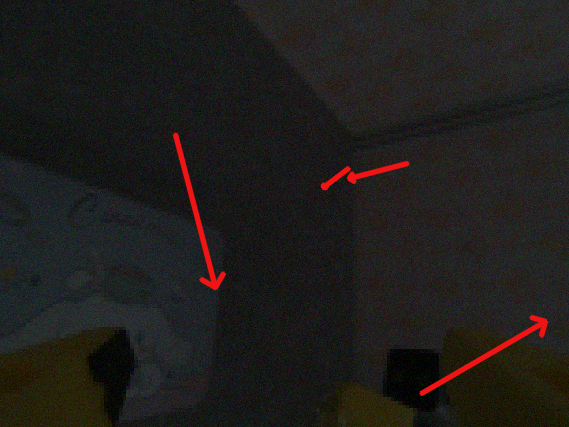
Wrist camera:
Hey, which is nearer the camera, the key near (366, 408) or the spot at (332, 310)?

The key near (366, 408)

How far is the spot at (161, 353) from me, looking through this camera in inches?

8.9 inches

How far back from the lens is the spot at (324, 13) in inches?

19.8 inches

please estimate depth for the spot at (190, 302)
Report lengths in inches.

9.9 inches

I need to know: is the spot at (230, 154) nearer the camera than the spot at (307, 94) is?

Yes

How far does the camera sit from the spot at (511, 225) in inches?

25.0 inches

